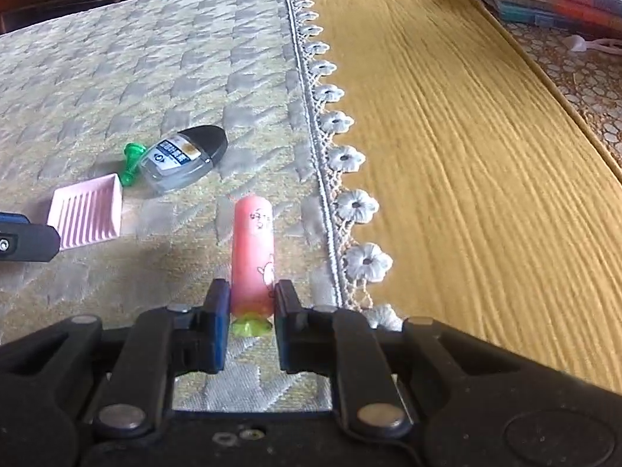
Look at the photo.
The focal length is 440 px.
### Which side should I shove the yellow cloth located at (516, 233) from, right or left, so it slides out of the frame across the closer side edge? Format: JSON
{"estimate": "left"}

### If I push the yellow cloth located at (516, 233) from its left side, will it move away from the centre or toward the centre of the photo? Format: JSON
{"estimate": "away from the centre"}

